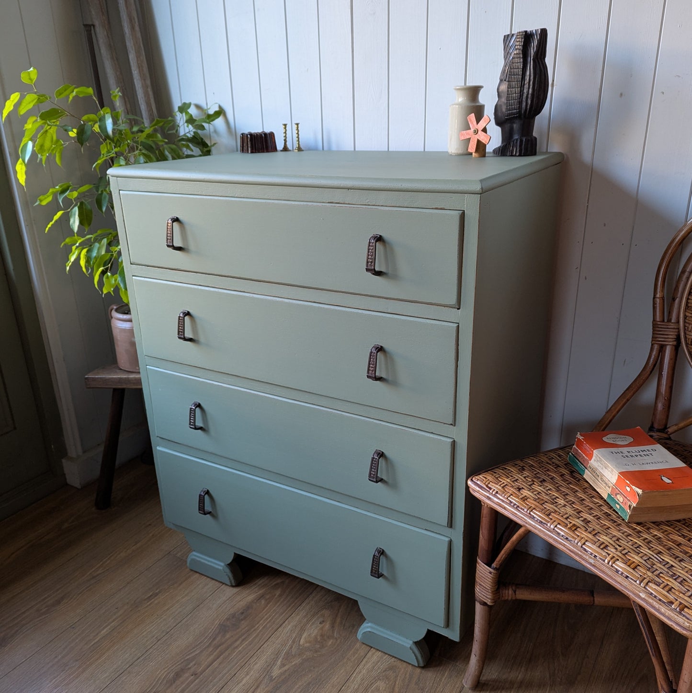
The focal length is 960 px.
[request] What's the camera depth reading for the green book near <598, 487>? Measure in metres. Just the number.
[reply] 1.50
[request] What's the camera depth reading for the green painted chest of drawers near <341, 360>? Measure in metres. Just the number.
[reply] 1.58
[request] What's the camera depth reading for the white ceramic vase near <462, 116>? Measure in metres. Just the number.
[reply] 1.68
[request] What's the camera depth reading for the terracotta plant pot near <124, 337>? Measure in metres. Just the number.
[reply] 2.08
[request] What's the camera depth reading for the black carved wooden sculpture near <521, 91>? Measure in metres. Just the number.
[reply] 1.62
